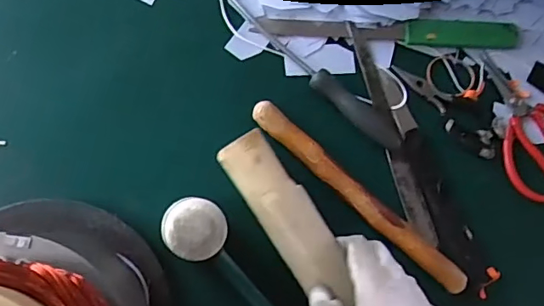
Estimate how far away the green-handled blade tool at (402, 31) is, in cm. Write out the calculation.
Edge pixels: (263, 26), (519, 36)
Physical span across the line of sight: about 25.3 cm
Span in pixels = sqrt((519 - 263)^2 + (36 - 26)^2) = 256 px
Focal length: about 500 px
Depth = focal length * physical span / span in pixels = 500 * 25.3 / 256 = 49.4 cm
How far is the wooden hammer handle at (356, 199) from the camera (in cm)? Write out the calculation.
Edge pixels: (255, 104), (464, 289)
Physical span across the line of sight: about 25.8 cm
Span in pixels = sqrt((464 - 255)^2 + (289 - 104)^2) = 279 px
Depth = focal length * physical span / span in pixels = 500 * 25.8 / 279 = 46.2 cm
